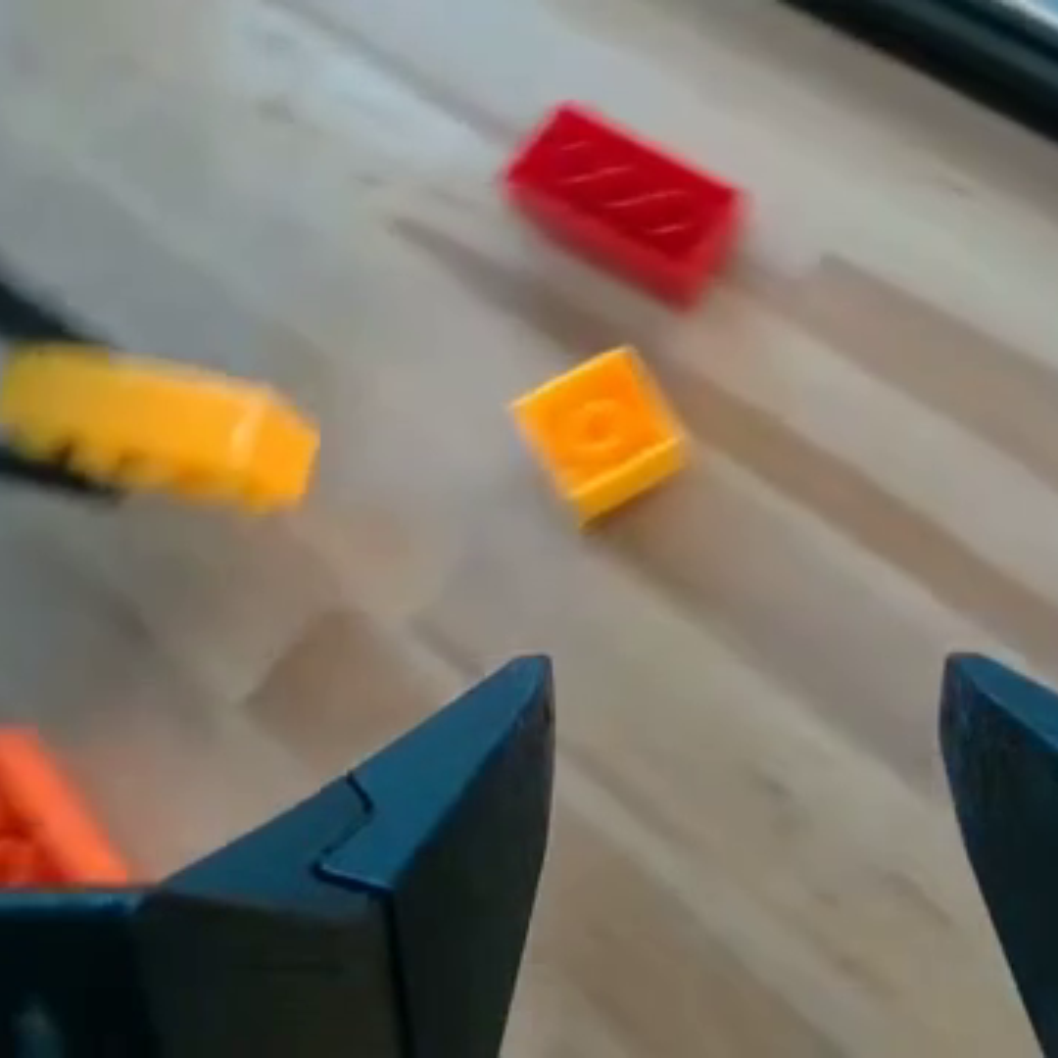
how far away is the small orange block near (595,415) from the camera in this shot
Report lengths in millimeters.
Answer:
About 249 mm
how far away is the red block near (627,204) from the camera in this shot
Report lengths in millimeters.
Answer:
About 267 mm
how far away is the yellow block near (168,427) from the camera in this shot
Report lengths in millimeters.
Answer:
About 232 mm
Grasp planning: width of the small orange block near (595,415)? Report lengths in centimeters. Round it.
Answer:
About 3 cm
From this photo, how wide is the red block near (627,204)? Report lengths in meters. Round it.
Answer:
About 0.03 m
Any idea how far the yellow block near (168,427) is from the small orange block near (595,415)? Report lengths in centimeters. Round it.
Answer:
About 10 cm
